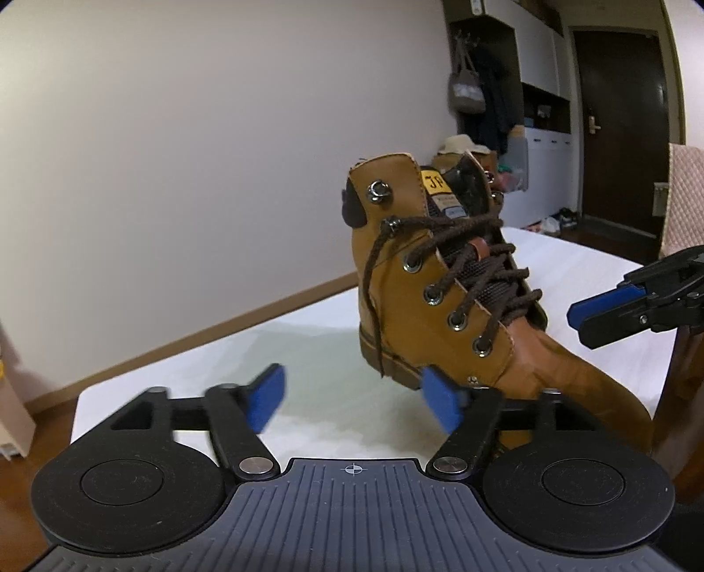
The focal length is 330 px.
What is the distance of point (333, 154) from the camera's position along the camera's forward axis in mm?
1792

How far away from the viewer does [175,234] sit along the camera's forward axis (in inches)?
54.97

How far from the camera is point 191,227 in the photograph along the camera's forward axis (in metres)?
1.441

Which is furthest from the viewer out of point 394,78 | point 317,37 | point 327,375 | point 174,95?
point 394,78

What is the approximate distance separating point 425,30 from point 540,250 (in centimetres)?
226.0

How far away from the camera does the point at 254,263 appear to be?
1.722 metres

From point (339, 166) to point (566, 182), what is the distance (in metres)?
2.932

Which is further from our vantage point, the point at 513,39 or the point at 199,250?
the point at 513,39

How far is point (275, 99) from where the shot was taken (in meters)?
1.469

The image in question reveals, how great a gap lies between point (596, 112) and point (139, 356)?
510.9 cm

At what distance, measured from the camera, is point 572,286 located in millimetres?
491

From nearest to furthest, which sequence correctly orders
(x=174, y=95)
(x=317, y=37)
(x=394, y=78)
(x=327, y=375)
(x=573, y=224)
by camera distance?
(x=327, y=375), (x=174, y=95), (x=317, y=37), (x=394, y=78), (x=573, y=224)

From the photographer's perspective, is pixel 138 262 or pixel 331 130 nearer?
pixel 138 262

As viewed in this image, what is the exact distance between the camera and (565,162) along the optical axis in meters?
2.996

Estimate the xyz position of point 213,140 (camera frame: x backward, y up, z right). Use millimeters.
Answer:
(-1355, 731, -683)

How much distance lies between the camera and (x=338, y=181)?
6.145 ft

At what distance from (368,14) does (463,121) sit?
1.208m

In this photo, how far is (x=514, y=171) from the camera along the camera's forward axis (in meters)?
2.438

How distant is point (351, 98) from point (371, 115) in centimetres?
17.7

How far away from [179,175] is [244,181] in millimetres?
345

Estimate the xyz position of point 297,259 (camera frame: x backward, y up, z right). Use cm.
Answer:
(-187.8, 18.3, -33.0)

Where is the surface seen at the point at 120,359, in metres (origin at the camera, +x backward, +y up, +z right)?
(-1.377, -0.359, -1.235)
